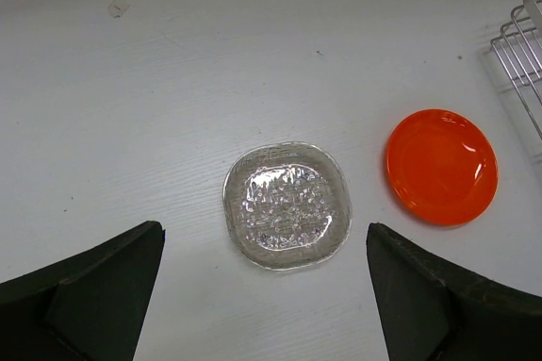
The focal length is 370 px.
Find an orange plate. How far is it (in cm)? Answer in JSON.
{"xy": [440, 161], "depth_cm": 47.6}
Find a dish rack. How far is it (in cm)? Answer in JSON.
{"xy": [526, 37], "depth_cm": 54.2}
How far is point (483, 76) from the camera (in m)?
0.52
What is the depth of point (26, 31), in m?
0.45
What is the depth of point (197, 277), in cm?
41.2
